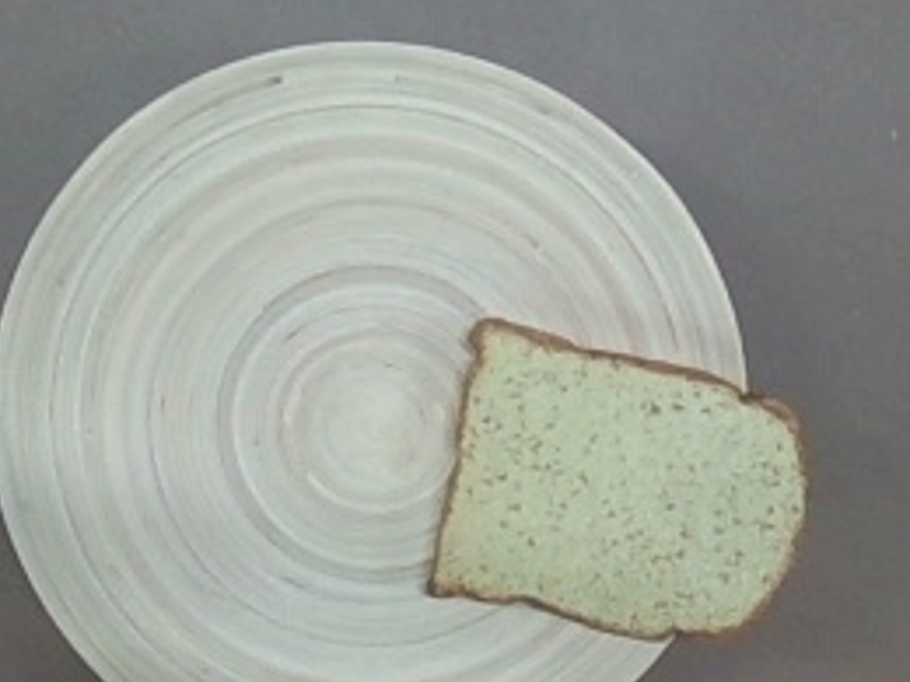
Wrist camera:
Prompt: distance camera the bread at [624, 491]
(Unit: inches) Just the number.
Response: 21.2

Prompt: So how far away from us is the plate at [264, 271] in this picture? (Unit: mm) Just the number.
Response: 545

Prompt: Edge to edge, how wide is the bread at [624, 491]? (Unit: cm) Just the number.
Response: 13.7

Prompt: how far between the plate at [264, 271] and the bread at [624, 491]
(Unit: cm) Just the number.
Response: 16.9

